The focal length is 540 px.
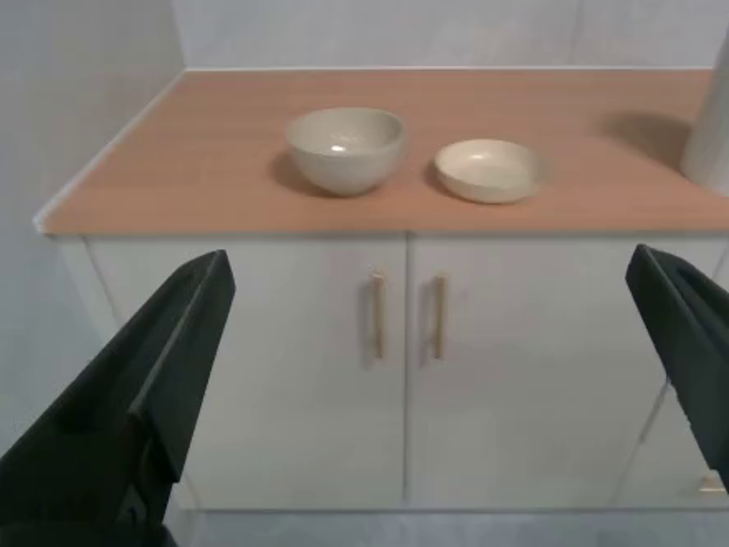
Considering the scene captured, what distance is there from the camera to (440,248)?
0.64 meters

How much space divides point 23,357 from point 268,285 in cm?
27.8

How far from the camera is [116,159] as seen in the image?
0.72m

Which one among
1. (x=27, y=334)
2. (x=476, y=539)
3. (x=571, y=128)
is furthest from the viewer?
(x=476, y=539)

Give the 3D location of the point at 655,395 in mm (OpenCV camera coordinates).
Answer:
(442, 186, 785)

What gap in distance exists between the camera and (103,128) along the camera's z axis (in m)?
0.76

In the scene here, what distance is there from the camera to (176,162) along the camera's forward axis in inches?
28.07

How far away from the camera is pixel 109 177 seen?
0.68 m

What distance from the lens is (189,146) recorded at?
2.486 feet

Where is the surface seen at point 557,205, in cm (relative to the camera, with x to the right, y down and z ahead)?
(22.0, -7.7, 60.2)

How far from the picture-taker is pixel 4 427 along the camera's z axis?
57.9 cm

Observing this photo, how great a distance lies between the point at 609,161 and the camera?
70.4 centimetres

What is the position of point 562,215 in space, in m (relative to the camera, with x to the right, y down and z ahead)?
(0.219, -0.064, 0.584)

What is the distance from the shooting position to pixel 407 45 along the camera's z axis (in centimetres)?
103.6

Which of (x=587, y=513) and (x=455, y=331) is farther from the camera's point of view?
(x=587, y=513)

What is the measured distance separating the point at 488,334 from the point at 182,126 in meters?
0.55

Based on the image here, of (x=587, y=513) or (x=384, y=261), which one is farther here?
(x=587, y=513)

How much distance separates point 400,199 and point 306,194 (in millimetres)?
110

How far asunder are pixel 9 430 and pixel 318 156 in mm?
441

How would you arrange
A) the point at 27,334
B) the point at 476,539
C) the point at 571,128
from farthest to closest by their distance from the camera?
the point at 476,539
the point at 571,128
the point at 27,334

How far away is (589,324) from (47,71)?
738 millimetres

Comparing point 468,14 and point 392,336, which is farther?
point 468,14

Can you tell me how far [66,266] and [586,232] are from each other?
0.61m
